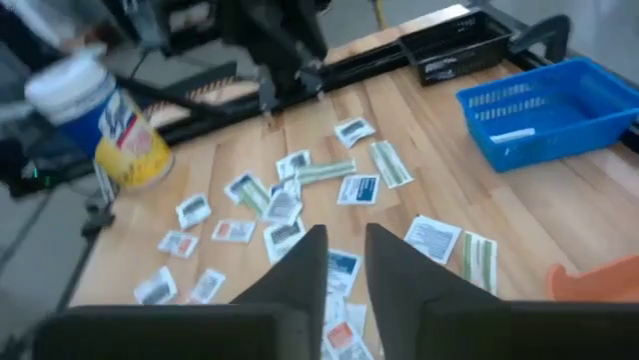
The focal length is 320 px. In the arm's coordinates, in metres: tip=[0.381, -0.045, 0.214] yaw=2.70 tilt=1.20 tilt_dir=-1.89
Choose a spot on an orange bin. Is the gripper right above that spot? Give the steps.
Orange bin: at (609, 284)
Where the gripper would land: below the picture
Gap right in the picture ≈ 0.165 m
Gap up in the picture ≈ 0.059 m
Picture right, in the arm's axes = (cos(yaw), sin(yaw)) = (cos(2.70), sin(2.70)) = (-0.904, 0.427)
Picture up, in the arm's axes = (-sin(yaw), cos(yaw)) = (-0.427, -0.904)
Move = gap right × picture right + gap up × picture up = 0.165 × (-0.904, 0.427) + 0.059 × (-0.427, -0.904) = (-0.174, 0.017) m
Target = tip + move = (0.381, -0.045) + (-0.174, 0.017) = (0.207, -0.028) m
Distance to move = √((-0.174)² + 0.017²) = 0.175 m
Lined up (within 0.02 m)? 0.175 ≥ 0.02, so no
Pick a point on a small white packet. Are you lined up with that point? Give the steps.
Small white packet: at (234, 230)
Where the gripper would land: below the picture
Gap right in the picture ≈ -0.194 m
Gap up in the picture ≈ 0.208 m
Picture right, in the arm's axes = (cos(yaw), sin(yaw)) = (cos(2.70), sin(2.70)) = (-0.904, 0.427)
Picture up, in the arm's axes = (-sin(yaw), cos(yaw)) = (-0.427, -0.904)
Move = gap right × picture right + gap up × picture up = -0.194 × (-0.904, 0.427) + 0.208 × (-0.427, -0.904) = (0.087, -0.271) m
Target = tip + move = (0.381, -0.045) + (0.087, -0.271) = (0.468, -0.316) m
Distance to move = √(0.087² + (-0.271)²) = 0.285 m
Lined up (within 0.02 m)? 0.285 ≥ 0.02, so no
